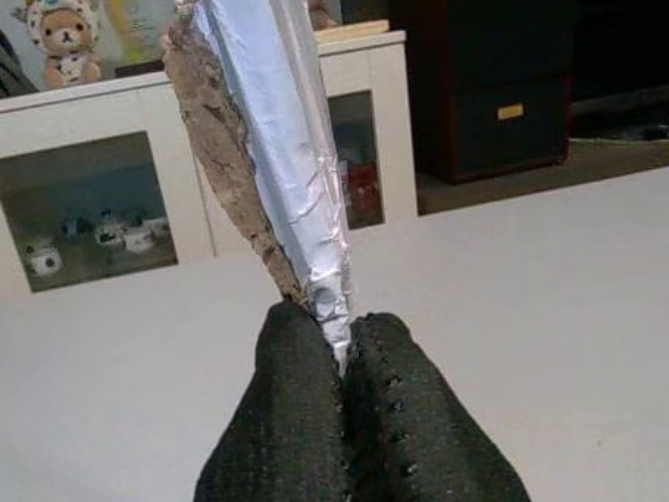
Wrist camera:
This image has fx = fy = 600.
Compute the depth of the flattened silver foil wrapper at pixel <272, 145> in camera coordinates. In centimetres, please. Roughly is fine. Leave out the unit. 9
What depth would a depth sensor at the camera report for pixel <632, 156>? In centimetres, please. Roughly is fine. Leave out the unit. 108
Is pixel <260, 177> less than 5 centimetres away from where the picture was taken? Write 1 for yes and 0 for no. 0
